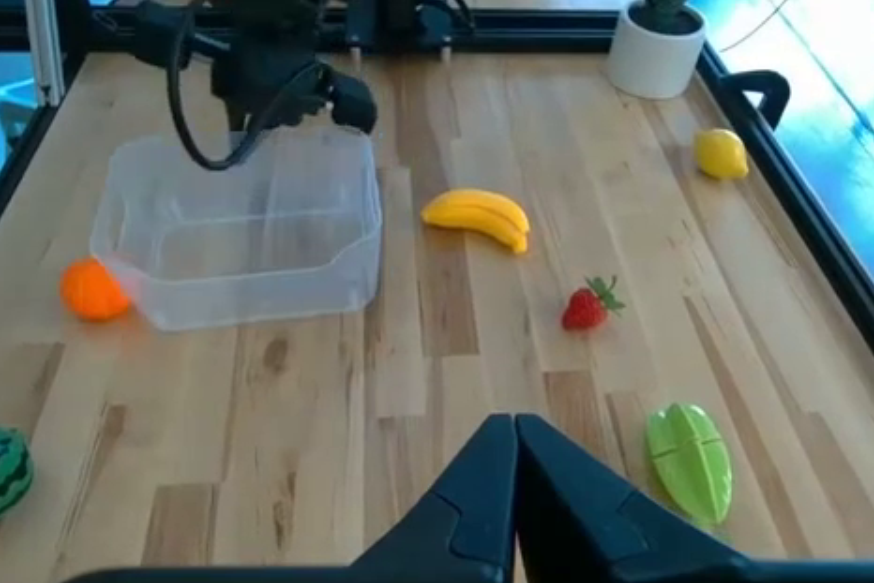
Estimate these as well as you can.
Which of the two gets the smaller horizontal pixel coordinate, the strawberry at <593, 298> or the ribbed orange toy fruit at <89, 289>?
=> The ribbed orange toy fruit.
Which way, left or right, should the strawberry at <593, 298> be pushed, as seen from the camera, to bring it to the middle of the picture?
=> Left.
